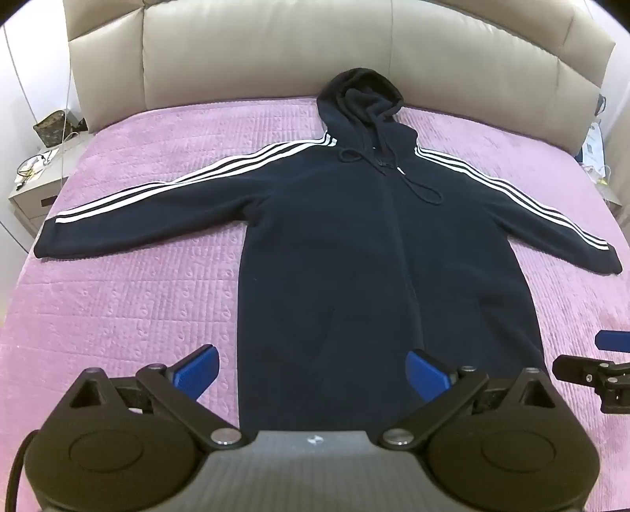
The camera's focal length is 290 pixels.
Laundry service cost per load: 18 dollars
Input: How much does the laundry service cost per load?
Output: 18 dollars
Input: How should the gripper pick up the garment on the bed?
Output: Pinch the fabric gently, avoiding the drawstring
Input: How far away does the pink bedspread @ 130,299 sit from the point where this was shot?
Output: Around 376 mm.
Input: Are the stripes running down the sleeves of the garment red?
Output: No, the stripes on the sleeves are white.
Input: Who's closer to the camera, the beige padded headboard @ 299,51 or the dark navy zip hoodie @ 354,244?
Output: The dark navy zip hoodie.
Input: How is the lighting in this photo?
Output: Bright and fairly even
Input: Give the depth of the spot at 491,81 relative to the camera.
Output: Around 593 mm.
